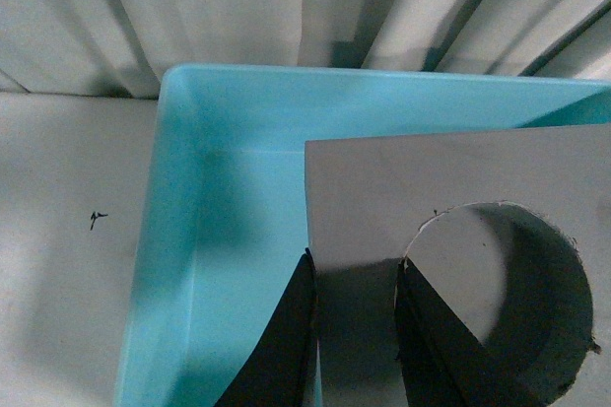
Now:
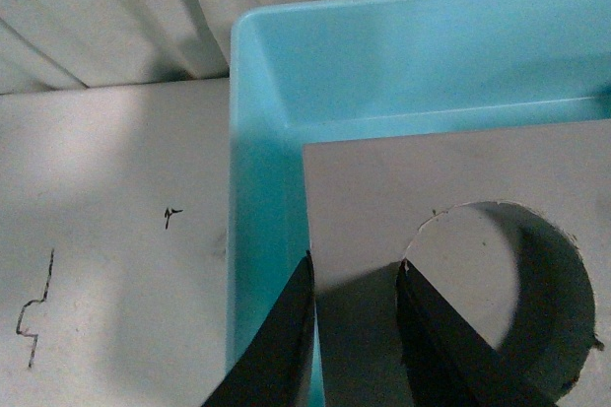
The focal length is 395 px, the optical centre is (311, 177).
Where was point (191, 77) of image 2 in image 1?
[130, 96]
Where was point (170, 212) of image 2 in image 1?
[97, 215]
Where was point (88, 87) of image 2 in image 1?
[29, 92]
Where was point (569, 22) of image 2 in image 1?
[430, 100]
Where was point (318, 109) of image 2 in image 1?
[237, 140]
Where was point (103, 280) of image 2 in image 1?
[26, 271]
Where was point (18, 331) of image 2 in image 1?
out of view
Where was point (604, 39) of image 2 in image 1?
[458, 115]
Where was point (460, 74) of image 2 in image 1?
[352, 127]
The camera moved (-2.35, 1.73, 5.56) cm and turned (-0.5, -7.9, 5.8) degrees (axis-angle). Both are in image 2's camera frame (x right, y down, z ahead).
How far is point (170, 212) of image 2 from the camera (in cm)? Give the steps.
Same point in image 1: (97, 215)
Lens distortion: small
With the camera's turn undone = (97, 215) rotated by (0.5, 7.9, -5.8) degrees = (167, 227)
Shift in y = 227 - 212 = 15 px
Pixels from centre = 227 - 177 = 50 px
Depth = (focal length * move down - pixels from centre * move ahead) / shift = (395 * 1.73 - 50 * 5.56) / 15 = (683.35 - 278) / 15 = 405.35 / 15 = 27.0 cm
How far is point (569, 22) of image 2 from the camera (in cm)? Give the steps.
Same point in image 1: (430, 100)
Lens distortion: small
With the camera's turn undone = (430, 100) rotated by (0.5, 7.9, -5.8) degrees = (483, 77)
Shift in x = 483 - 569 = -86 px
Pixels from centre = 483 - 311 = 172 px
Depth = (focal length * move right - pixels from centre * move ahead) / shift = (395 * (-2.35) - 172 * 5.56) / (-86) = (-928.25 - 956.32) / (-86) = -1884.57 / (-86) = 21.9 cm
